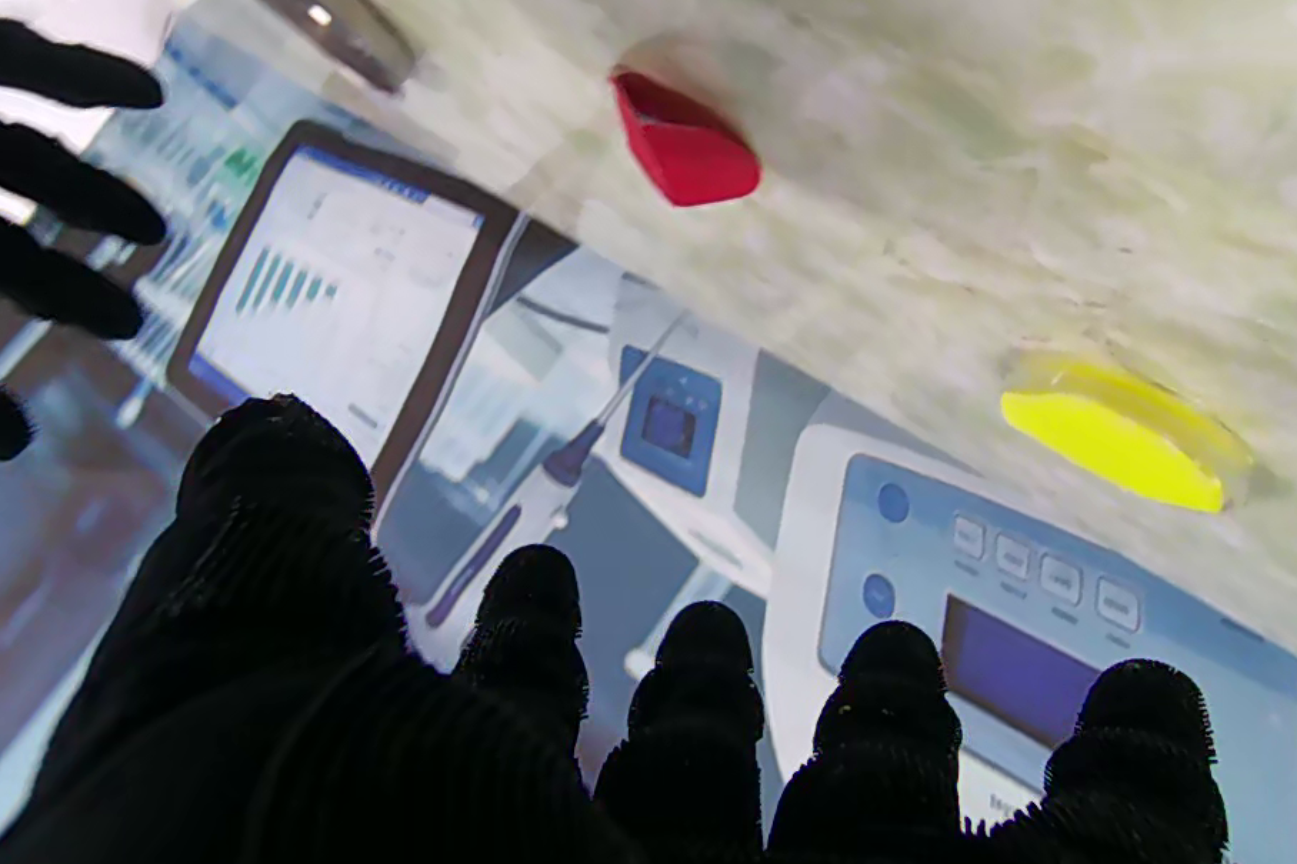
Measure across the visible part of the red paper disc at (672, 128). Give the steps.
True size ≈ 6.7 cm
Edges: (624, 67), (728, 200)
Size in the image = sqrt((728 - 624)^2 + (200 - 67)^2) = 169 px
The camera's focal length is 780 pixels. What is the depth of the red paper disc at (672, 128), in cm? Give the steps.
Distance = focal length * true size / size in the image = 780 * 6.7 / 169 = 30.9 cm
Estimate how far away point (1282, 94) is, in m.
0.138
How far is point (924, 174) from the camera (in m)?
0.234
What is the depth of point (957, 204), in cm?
23.9
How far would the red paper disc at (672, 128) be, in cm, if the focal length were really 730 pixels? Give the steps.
Distance = focal length * true size / size in the image = 730 * 6.7 / 169 = 28.9 cm
